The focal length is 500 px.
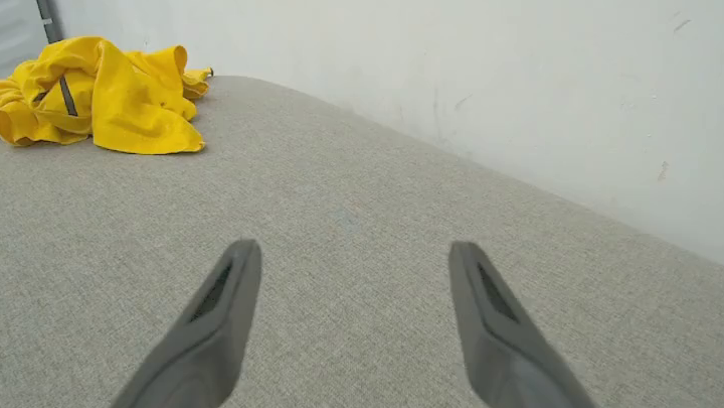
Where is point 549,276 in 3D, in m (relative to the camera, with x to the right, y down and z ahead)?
(0.111, 0.043, 0.297)

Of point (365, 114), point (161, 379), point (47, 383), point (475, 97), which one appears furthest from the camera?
point (365, 114)

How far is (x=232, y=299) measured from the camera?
0.298 feet

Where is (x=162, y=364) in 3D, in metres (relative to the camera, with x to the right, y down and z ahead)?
(-0.031, 0.025, 0.077)

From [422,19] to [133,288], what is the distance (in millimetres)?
460

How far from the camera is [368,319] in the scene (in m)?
0.255

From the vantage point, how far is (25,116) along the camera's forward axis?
1.369 ft

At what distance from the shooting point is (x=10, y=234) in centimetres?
31.7

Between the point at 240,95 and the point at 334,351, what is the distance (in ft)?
1.315

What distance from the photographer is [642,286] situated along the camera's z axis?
0.989 feet

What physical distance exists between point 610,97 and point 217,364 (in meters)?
0.485

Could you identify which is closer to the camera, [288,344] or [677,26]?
[288,344]

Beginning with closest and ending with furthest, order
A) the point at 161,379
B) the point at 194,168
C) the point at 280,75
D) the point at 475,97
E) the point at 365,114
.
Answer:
the point at 161,379 → the point at 194,168 → the point at 475,97 → the point at 365,114 → the point at 280,75

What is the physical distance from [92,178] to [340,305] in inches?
9.29

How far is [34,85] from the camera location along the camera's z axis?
39.9 cm

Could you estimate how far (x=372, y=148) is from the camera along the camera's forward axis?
0.454 metres

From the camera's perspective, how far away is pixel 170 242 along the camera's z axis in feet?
1.003

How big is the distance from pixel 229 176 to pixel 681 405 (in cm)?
30.9

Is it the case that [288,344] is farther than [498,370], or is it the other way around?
[288,344]

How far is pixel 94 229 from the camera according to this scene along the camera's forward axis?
1.044 feet

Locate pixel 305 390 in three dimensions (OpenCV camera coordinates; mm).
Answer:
(-25, 82, 220)

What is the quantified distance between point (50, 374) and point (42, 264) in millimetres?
88

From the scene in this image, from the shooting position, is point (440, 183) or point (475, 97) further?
point (475, 97)
